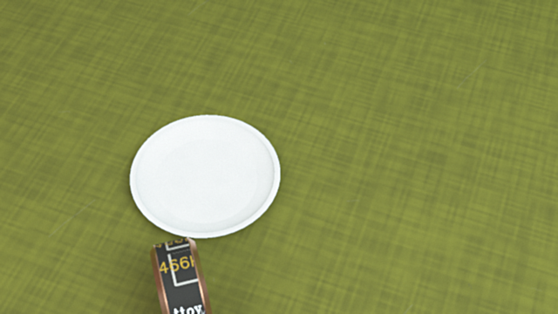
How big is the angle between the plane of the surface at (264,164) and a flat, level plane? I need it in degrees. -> 26
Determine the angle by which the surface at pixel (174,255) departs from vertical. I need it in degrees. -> 73
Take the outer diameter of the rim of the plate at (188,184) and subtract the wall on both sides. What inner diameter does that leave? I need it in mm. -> 125
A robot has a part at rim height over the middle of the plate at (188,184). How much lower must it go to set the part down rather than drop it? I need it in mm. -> 10
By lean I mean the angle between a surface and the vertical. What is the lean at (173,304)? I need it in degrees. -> 55
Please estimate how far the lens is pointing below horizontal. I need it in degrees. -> 54
